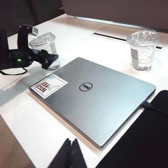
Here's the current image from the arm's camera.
1. camera to point (83, 9) longer than camera to the coffee cup at (49, 46)?
yes
2. camera to point (6, 52) longer than camera to point (78, 122)?
yes
3. camera to the white counter at (26, 118) longer than camera to point (84, 33)?
no
4. camera to point (164, 150) longer than camera to point (104, 66)?
no
